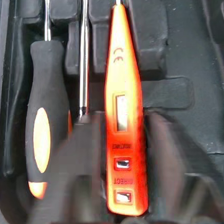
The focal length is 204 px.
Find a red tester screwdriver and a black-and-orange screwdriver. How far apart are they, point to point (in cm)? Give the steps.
Red tester screwdriver: at (123, 112), depth: about 9.2 cm
Black-and-orange screwdriver: at (43, 112), depth: about 9.8 cm
Gap across the image: about 3.8 cm
Depth gap = 9.8 - 9.2 = 0.6 cm
Total distance = sqrt(gap across the image^2 + depth gap^2) = sqrt(3.8^2 + 0.6^2) = 3.8 cm
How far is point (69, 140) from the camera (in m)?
0.079
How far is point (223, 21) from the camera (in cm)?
11.1
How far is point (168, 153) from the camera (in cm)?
7.1
